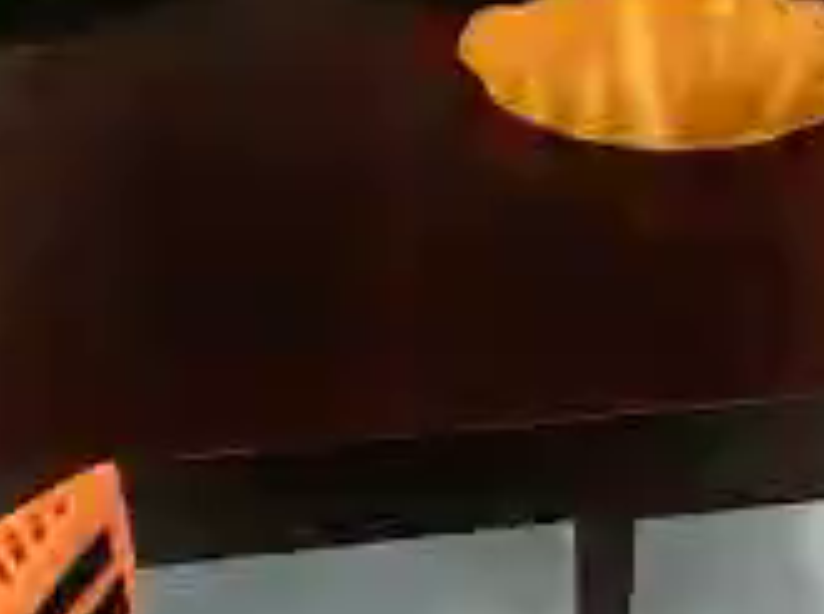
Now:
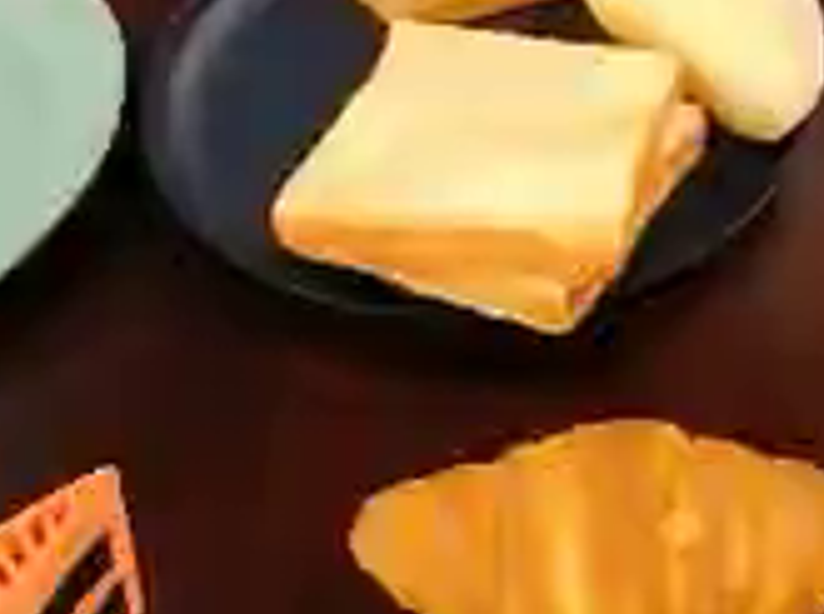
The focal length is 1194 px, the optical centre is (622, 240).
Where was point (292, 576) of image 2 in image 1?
[406, 114]
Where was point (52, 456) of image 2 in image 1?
[215, 33]
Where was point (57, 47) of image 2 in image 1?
out of view
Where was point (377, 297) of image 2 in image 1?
out of view
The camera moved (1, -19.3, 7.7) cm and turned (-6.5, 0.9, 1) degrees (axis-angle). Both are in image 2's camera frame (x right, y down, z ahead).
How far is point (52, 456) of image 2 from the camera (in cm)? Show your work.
Match in image 1: (215, 33)
Lens distortion: small
With the camera's turn undone = (215, 33) rotated by (6.5, -0.9, -1) degrees = (178, -104)
Parallax in y = -104 - 456 = -560 px
Pixels from centre = -104 - 240 = -344 px
Depth = (focal length * move down - pixels from centre * move ahead) / parallax = (1194 * (-19.3) - (-344) * 7.7) / (-560) = (-23044.2 - (-2648.8)) / (-560) = -20395.4 / (-560) = 36.4 cm
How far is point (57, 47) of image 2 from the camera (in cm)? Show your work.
Match in image 1: out of view, so can't triangulate
Depth by eye: about 47.2 cm
